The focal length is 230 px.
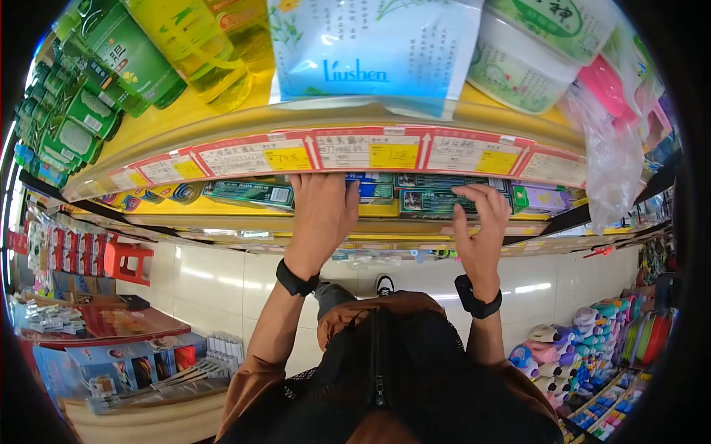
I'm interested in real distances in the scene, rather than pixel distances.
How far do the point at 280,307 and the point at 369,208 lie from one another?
216 millimetres

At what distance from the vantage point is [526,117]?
95 millimetres

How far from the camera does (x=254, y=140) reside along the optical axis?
131mm

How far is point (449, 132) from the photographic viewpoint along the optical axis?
0.11 m

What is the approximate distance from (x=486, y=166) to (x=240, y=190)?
364 mm

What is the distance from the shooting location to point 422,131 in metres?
0.12

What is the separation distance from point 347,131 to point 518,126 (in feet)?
0.35

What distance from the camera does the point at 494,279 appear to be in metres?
0.28

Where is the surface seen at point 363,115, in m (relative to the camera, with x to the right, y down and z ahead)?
(0.012, -0.056, 0.116)

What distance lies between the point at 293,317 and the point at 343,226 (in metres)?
0.15

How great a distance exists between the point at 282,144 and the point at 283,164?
20 mm

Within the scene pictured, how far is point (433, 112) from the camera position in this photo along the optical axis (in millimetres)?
113

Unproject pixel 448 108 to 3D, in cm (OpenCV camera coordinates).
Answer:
(6.1, -6.3, 10.9)

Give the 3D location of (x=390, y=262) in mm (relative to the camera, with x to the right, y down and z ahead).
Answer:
(242, 224, 1113)

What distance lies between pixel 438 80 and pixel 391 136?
43mm

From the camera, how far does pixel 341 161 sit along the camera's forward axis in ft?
0.47

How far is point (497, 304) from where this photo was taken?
28.1 cm

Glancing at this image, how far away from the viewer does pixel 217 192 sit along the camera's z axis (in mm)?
379
